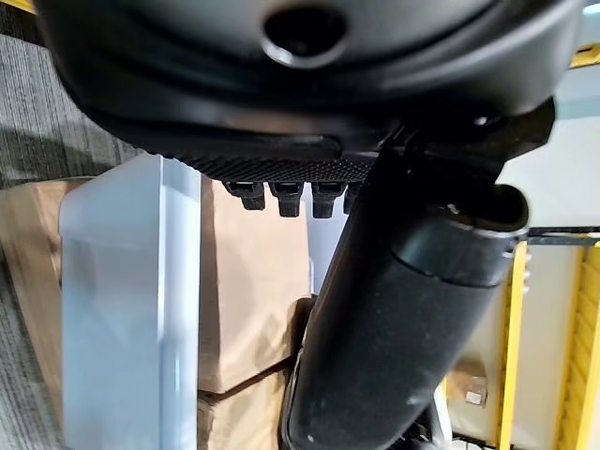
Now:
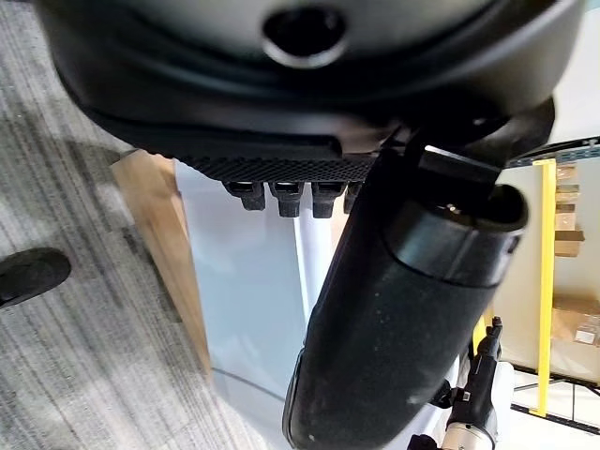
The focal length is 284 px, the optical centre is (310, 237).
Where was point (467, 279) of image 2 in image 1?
on the gripper
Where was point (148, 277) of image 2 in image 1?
[7, 324]
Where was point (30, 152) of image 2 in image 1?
out of view
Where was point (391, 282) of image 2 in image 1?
on the gripper
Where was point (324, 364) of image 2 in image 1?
on the gripper
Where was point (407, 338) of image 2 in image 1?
on the gripper
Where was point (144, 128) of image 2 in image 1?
on the gripper
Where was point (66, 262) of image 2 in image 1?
out of view
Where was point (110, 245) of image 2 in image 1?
out of view
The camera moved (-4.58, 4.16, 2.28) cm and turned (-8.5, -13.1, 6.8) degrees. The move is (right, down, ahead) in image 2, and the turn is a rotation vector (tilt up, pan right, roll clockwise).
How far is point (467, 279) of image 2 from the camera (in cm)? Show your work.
In image 1: it moves with the camera, so can't triangulate
Depth by eye ≈ 6.3 cm
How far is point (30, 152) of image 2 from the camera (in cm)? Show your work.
In image 1: out of view, so can't triangulate
Depth by eye ≈ 45.5 cm
